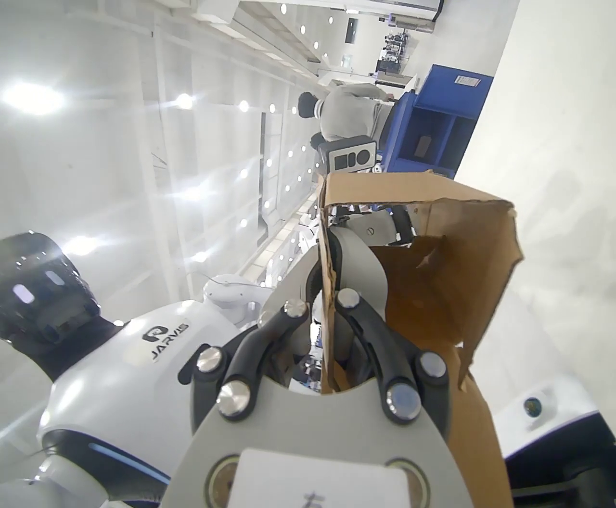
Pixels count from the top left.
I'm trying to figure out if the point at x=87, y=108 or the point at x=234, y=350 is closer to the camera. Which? The point at x=234, y=350
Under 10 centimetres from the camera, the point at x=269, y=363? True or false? True
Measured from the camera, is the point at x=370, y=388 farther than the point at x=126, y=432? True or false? False
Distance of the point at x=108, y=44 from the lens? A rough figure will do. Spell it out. Two hundred forty-nine centimetres
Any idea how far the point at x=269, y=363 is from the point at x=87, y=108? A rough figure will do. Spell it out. Four hundred seven centimetres
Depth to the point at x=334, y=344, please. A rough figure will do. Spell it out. Nine centimetres
